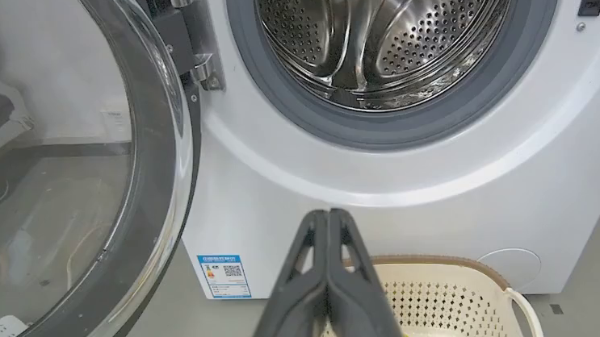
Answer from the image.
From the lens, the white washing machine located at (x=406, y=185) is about 0.528 metres away.
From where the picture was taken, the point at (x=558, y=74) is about 0.426 metres away.
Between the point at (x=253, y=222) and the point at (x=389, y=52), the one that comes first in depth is the point at (x=253, y=222).
